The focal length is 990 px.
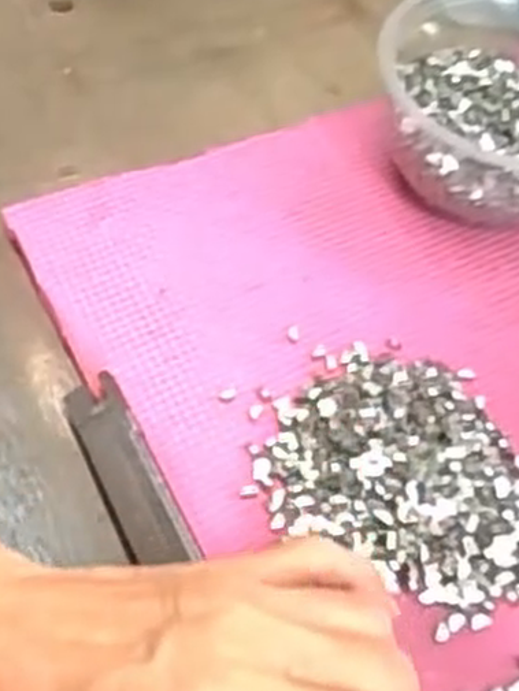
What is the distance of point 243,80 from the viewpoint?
486 millimetres

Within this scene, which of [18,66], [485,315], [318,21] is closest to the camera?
[485,315]

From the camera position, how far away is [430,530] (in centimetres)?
35.4

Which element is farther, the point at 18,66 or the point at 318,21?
the point at 318,21

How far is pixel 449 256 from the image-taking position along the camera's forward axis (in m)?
0.44

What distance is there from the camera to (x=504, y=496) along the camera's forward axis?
366 mm

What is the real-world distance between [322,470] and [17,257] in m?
0.16

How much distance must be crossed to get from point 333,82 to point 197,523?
25.2 centimetres

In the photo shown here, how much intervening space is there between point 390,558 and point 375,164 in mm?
190

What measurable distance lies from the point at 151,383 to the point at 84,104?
164 mm

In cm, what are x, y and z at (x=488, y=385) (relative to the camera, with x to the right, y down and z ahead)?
(8.8, 1.5, 39.8)

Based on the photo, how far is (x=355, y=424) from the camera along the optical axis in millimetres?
369

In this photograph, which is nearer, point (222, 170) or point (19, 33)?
point (222, 170)

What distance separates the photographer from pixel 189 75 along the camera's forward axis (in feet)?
1.60

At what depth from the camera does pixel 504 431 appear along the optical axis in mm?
386

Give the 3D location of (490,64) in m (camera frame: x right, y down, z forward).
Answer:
(0.104, -0.127, 0.457)

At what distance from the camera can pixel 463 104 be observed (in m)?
0.44

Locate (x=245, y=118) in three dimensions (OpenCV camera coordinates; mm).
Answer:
(-7, -108, 467)

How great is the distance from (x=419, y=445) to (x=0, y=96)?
0.25m

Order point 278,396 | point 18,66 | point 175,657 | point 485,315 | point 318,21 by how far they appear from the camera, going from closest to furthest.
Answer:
point 175,657
point 278,396
point 485,315
point 18,66
point 318,21

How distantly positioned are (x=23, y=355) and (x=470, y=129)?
0.21 m

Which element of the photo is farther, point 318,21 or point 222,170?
point 318,21

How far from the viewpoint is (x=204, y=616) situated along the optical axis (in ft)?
0.86
